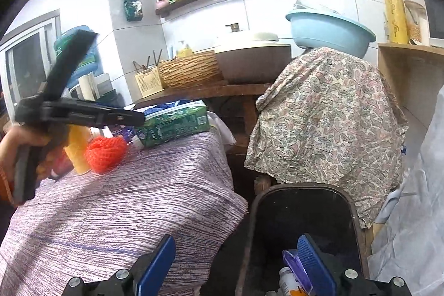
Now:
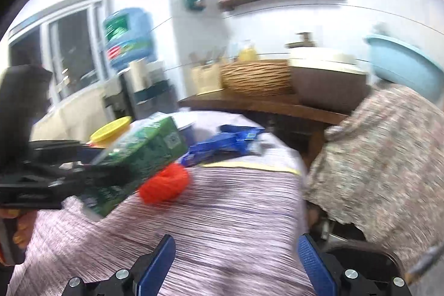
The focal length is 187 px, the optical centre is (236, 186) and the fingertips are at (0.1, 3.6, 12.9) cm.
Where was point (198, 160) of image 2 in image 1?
[138, 138]
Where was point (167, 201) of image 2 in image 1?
[111, 167]
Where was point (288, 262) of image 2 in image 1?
[198, 174]
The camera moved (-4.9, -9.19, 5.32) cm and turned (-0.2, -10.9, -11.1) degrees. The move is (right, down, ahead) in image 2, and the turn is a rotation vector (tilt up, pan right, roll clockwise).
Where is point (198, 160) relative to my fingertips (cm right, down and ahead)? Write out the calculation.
Same point in image 1: (138, 138)
Lens distortion: too large to triangulate
Estimated depth ≈ 30.2 cm
Right of the camera ≈ -6.3 cm
Down from the camera ≈ -4.4 cm
Offset = (right, down, depth) - fingertips = (-6.3, -4.4, 30.2) - (0.1, 3.6, 12.9) = (-6.4, -8.0, 17.3) cm
Between the fingers? no
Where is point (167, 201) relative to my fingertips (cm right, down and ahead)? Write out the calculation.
Same point in image 1: (111, 167)
Lens distortion: too large to triangulate
Estimated depth ≈ 24.6 cm
Right of the camera ≈ -9.6 cm
Down from the camera ≈ 2.1 cm
Offset = (right, down, depth) - fingertips = (-9.6, 2.1, 24.6) - (0.1, 3.6, 12.9) = (-9.7, -1.5, 11.7) cm
Between the fingers? no
